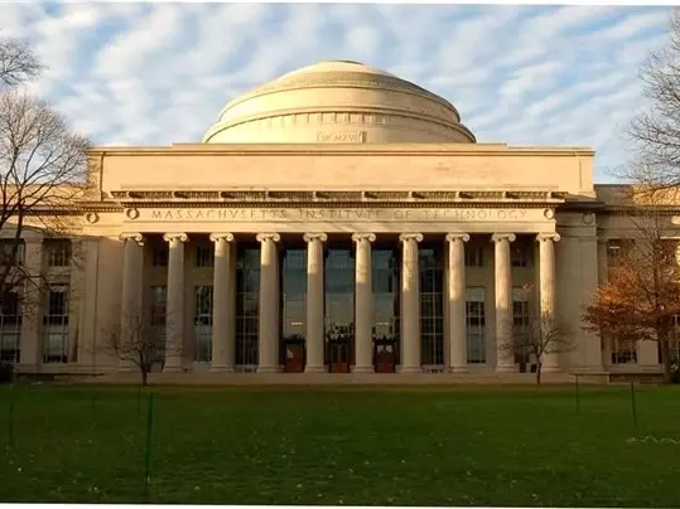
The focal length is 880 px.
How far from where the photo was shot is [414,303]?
201 feet

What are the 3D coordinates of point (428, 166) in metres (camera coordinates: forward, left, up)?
(65.55, -6.59, 6.54)

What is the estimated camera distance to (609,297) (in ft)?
181

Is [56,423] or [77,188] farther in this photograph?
[77,188]

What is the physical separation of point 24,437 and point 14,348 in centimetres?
4672

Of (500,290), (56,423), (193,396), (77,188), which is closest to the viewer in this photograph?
(56,423)

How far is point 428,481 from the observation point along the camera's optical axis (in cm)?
1617

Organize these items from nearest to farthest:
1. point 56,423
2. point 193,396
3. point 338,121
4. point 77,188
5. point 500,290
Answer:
point 56,423 → point 193,396 → point 77,188 → point 500,290 → point 338,121

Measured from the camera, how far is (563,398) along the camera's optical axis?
3773 centimetres

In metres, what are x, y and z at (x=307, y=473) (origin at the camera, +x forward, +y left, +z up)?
(17.05, 0.64, -4.24)

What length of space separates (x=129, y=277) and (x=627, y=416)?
42.2 m

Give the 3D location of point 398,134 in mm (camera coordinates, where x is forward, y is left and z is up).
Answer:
(73489, -4852, 10072)

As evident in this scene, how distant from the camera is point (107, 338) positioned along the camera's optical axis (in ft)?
205

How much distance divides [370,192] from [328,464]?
1744 inches

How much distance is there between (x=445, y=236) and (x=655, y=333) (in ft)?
50.6

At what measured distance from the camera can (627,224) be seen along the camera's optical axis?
66.9 meters

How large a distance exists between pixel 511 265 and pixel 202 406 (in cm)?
3777

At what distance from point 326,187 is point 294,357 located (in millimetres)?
12954

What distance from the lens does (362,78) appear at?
75433mm

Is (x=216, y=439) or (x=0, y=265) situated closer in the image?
(x=216, y=439)

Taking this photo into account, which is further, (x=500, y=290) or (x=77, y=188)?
(x=500, y=290)

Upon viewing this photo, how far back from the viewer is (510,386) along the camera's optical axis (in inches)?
2005

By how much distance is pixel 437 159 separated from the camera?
65672 millimetres
